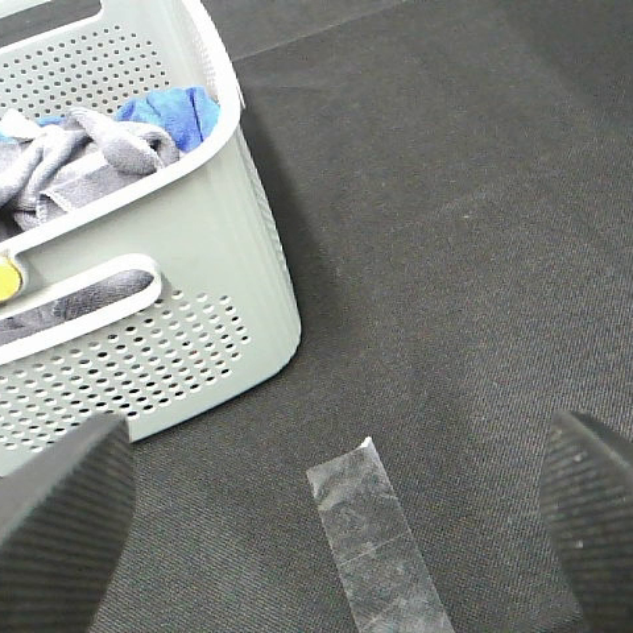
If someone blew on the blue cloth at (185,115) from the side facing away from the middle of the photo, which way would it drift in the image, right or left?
right
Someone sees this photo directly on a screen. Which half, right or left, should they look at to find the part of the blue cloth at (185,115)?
left
